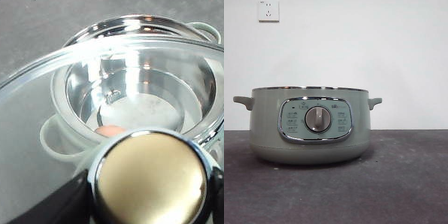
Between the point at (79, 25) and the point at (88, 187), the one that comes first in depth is the point at (88, 187).
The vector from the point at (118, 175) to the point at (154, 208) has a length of 0.016 m.
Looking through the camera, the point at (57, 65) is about 0.205 m away.
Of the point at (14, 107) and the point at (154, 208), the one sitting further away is the point at (14, 107).
